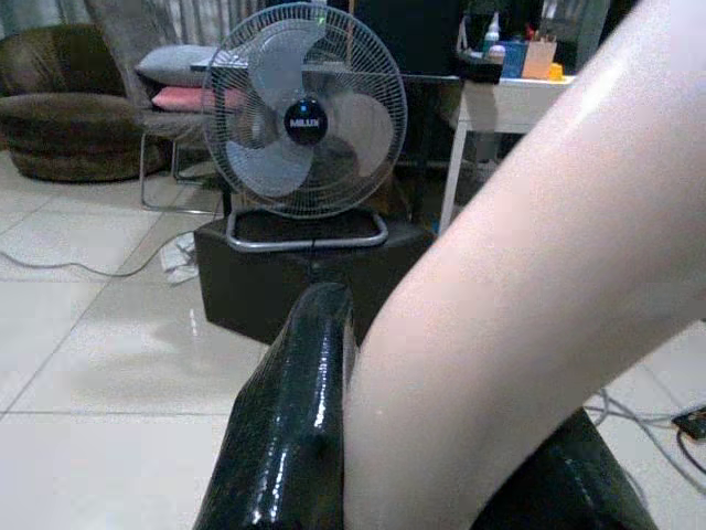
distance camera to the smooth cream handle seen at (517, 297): 7 cm
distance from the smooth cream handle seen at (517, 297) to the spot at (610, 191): 2 cm
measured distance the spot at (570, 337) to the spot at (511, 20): 127 cm
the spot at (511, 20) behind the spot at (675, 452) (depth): 20 cm
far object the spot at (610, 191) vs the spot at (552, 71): the spot at (552, 71)
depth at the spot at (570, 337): 7 cm
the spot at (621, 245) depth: 7 cm
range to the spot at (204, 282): 110 cm
